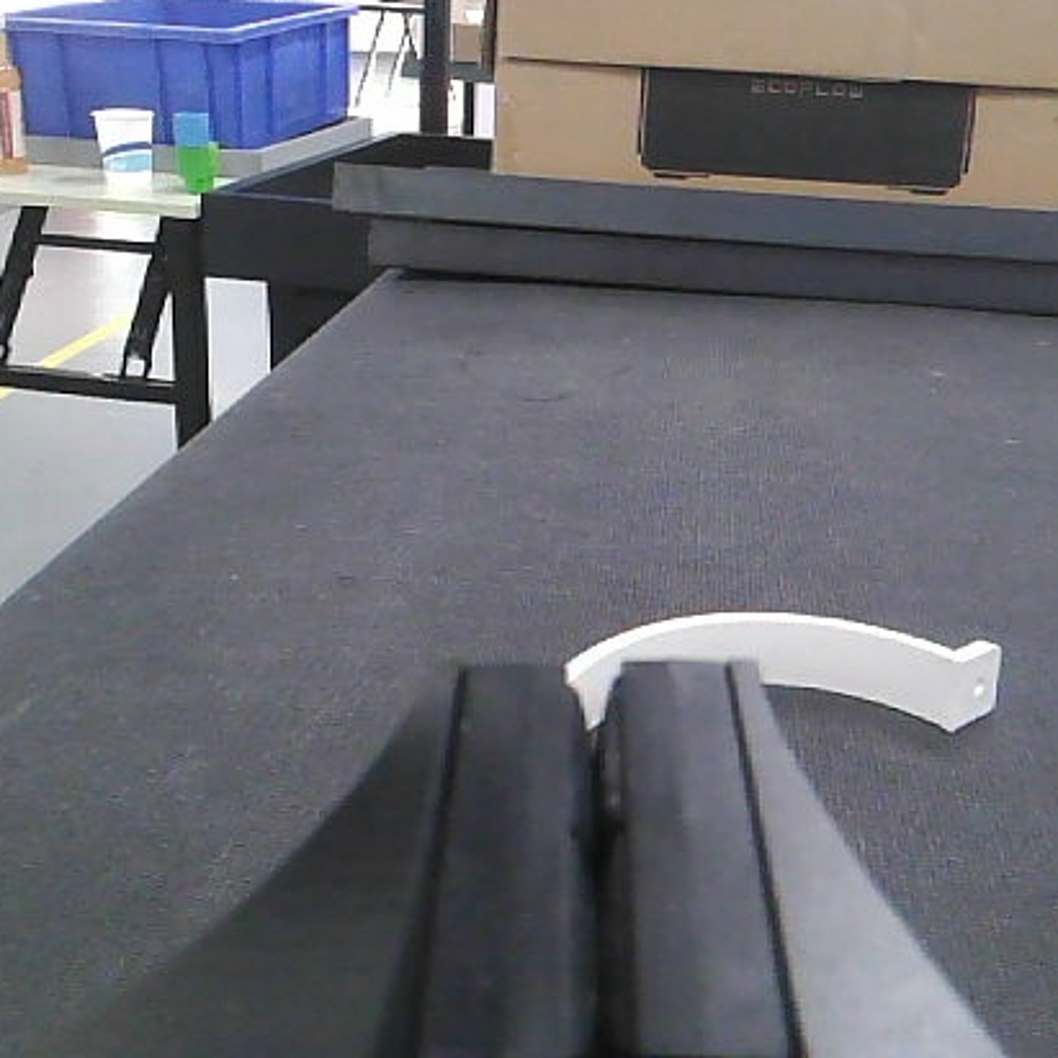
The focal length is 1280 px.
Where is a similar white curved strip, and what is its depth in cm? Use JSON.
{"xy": [946, 686], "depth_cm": 41.9}
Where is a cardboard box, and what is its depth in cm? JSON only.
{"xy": [866, 47], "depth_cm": 94.0}
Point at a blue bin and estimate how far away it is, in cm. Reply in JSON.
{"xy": [248, 60], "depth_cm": 158.7}
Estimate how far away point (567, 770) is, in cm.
9.3
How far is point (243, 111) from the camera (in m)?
1.586
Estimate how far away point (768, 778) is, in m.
0.093
